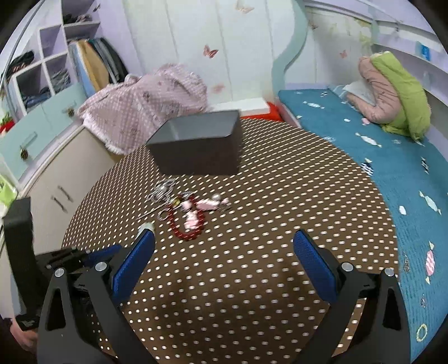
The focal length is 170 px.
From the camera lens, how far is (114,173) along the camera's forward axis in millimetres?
350

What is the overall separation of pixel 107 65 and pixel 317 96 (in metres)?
1.70

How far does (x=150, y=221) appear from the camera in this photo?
0.23 m

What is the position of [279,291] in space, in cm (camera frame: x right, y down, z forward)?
(5.3, 10.4, 13.5)

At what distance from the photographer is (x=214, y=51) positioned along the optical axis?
112.7 cm

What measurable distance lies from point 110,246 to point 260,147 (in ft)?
0.95

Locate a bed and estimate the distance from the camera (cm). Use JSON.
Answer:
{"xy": [350, 145], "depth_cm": 67.3}

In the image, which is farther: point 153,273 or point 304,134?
point 304,134

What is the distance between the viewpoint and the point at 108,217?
9.81 inches

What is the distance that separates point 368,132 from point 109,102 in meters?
1.48

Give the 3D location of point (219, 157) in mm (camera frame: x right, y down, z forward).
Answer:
(-5, -36, 243)

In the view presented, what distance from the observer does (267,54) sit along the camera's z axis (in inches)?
43.85

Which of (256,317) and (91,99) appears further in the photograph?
(91,99)

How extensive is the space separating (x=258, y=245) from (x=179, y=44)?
155.4 centimetres

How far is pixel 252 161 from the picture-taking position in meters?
0.28

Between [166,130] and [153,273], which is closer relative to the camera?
[153,273]

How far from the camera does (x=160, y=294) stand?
0.495 feet

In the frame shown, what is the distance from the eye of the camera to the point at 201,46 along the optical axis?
1087 millimetres
